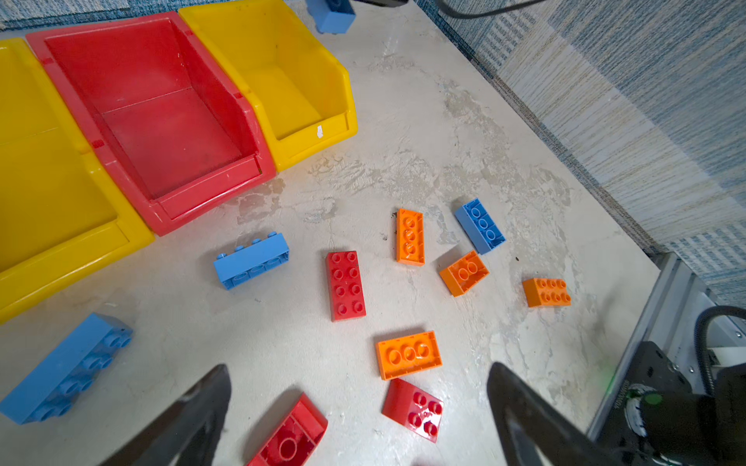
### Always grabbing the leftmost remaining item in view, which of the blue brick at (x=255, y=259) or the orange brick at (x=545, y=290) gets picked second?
the orange brick

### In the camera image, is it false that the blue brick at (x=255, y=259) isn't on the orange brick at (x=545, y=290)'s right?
no

